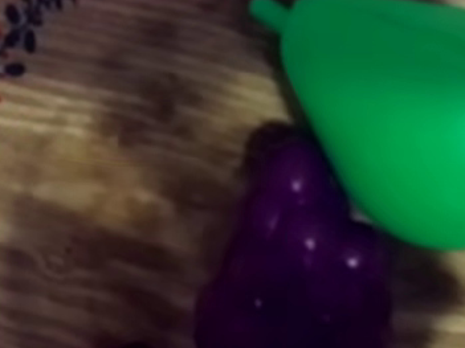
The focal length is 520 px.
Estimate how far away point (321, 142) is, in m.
0.140
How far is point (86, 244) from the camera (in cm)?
17.4
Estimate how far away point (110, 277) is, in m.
0.179
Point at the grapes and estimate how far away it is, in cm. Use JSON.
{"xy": [294, 334], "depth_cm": 13.5}
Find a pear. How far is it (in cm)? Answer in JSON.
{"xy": [432, 113], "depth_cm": 11.0}
